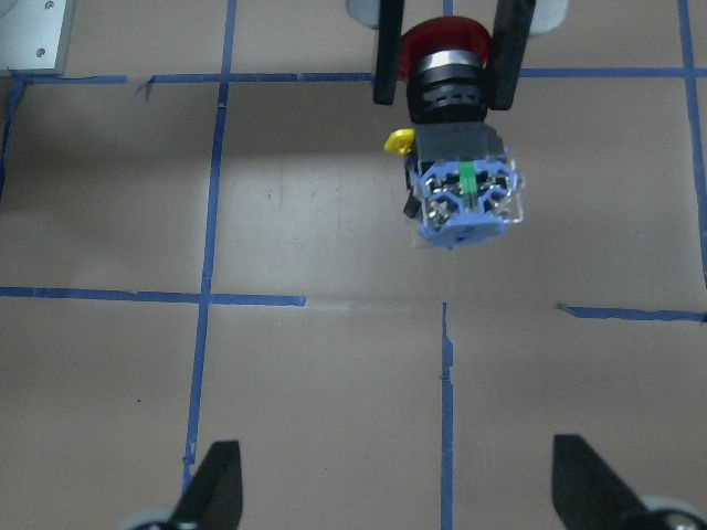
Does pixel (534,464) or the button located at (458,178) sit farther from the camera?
pixel (534,464)
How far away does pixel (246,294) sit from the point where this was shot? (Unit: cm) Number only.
50.8
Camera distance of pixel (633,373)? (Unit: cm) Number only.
46.1
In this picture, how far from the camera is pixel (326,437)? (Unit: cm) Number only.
47.5
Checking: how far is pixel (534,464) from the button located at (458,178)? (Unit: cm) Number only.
30.9
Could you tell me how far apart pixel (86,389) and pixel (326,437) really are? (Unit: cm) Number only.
24.2
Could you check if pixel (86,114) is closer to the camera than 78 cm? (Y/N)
Y.
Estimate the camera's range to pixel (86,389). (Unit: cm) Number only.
50.4
